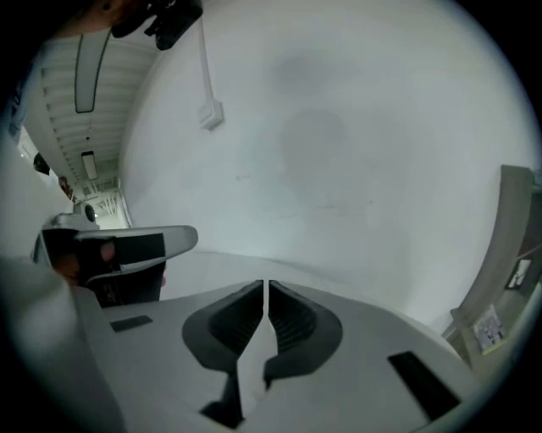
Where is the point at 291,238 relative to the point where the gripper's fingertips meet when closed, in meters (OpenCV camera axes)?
(0.073, 0.019, 0.296)

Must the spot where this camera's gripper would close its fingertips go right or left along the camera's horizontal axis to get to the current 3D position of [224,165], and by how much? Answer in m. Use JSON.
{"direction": "left", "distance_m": 0.158}

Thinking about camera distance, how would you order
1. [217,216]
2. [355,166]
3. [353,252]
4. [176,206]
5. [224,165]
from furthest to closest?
[176,206]
[217,216]
[224,165]
[353,252]
[355,166]

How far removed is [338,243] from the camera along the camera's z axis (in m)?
0.339

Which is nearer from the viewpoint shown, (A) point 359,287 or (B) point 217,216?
(A) point 359,287

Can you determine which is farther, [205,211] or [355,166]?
[205,211]

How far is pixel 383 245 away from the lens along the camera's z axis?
0.921ft

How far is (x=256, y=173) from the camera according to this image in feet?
1.266

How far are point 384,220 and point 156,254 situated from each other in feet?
1.408

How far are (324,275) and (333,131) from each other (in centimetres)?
42.2

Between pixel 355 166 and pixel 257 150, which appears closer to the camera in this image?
pixel 355 166

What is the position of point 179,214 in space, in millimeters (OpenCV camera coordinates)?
(-551, -13, 672)

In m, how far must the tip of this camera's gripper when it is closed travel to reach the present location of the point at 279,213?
0.297

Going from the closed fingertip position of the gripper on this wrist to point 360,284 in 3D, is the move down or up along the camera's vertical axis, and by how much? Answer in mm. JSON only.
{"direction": "down", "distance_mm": 170}

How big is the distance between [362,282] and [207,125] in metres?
0.747

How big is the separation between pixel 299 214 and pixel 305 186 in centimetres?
8.2

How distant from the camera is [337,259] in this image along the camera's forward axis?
13.88 inches

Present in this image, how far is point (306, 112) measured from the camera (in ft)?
0.881

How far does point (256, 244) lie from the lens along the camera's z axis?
1.566 ft

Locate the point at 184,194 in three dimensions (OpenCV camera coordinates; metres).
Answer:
(-0.455, -0.113, 0.591)

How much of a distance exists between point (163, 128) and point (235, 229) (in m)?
0.748

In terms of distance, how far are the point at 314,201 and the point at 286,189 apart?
0.086 meters

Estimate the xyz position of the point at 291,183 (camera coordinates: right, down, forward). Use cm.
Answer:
(5.7, -9.1, 34.9)

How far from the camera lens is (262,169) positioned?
0.373 metres

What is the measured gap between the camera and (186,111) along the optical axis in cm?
42.2

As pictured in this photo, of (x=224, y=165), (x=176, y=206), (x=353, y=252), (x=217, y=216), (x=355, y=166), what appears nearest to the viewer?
(x=355, y=166)

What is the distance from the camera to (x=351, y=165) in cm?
26.7
